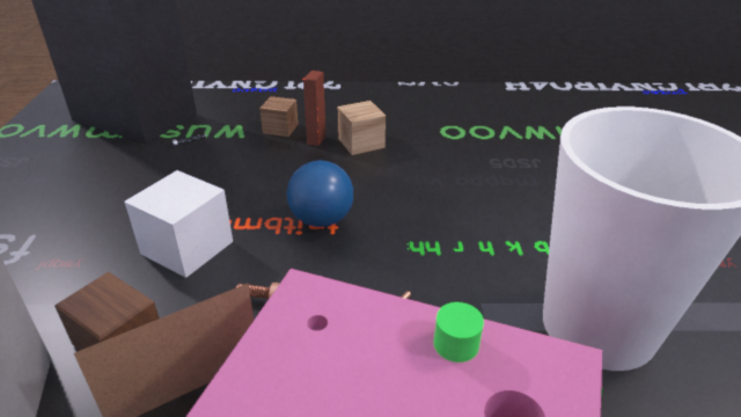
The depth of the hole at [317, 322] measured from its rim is 0.6 cm.
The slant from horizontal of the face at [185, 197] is 0 degrees.
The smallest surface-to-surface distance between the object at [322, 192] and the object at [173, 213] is 3.5 cm.
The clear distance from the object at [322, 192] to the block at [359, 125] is 6.2 cm.
